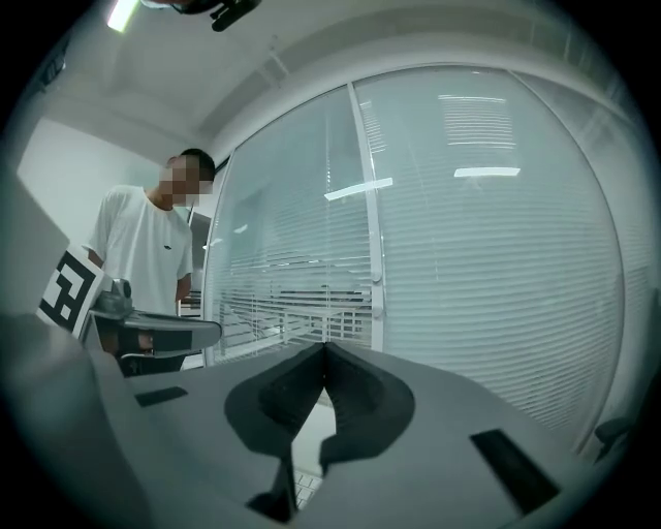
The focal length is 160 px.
With the point at (296,334) as zero, what's the depth of the point at (240,302)?
[A] 4.2 cm [B] 2.2 cm [C] 7.9 cm [D] 15.0 cm
Answer:
D
Quick sanity check: the point at (251,322) more than 30 cm out from the camera?
[A] Yes [B] No
Answer:
A
Depth of the point at (384,292) from the viewer?
[A] 38.0 cm [B] 23.6 cm [C] 14.7 cm
Answer:
A
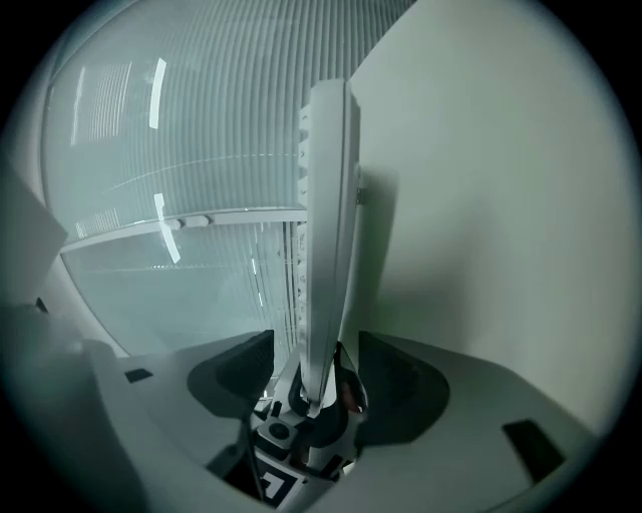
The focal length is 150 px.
With the point at (296,117) as zero, what's the depth of the point at (286,315)?
[A] 28.0 cm [B] 19.8 cm
Answer:
A
